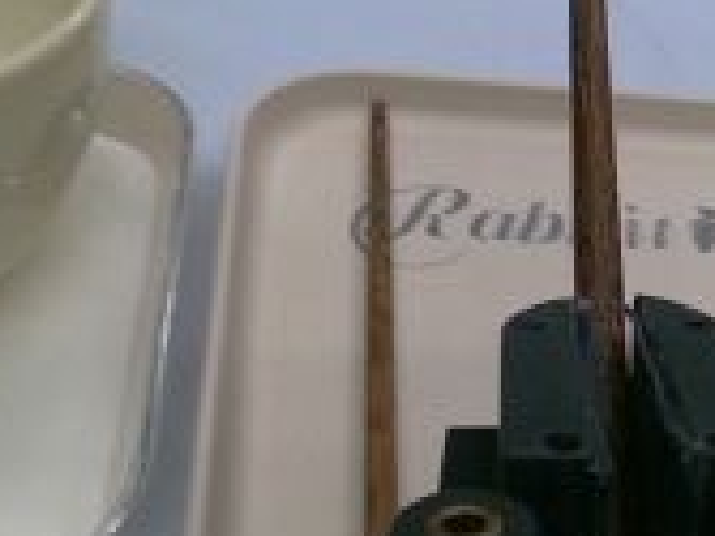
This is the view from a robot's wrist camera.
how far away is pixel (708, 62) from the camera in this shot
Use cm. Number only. 31.3
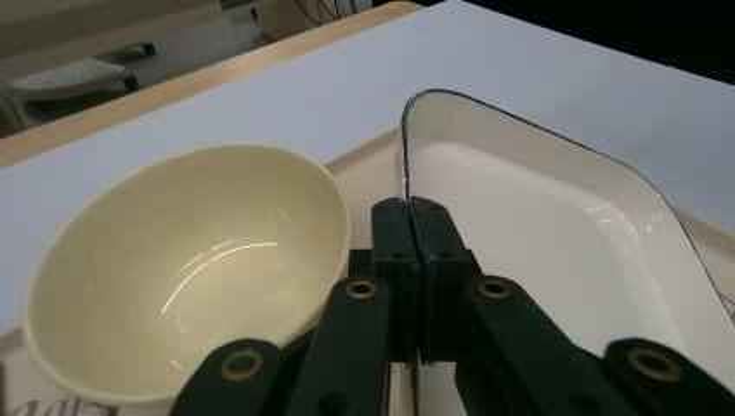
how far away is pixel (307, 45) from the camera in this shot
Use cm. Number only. 46.3
